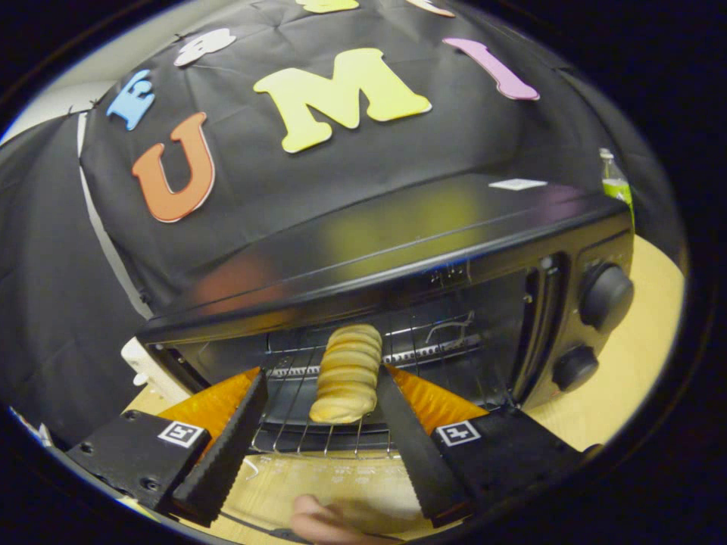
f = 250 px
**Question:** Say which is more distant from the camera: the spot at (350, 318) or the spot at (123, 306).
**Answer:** the spot at (123, 306)

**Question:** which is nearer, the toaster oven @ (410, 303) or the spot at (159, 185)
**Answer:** the toaster oven @ (410, 303)

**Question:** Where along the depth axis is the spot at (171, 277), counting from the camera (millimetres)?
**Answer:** 552 mm

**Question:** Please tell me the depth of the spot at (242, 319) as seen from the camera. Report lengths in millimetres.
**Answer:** 96 mm

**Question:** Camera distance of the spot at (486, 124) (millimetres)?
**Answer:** 398 mm

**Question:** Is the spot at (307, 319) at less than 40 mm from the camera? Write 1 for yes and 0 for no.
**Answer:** 0

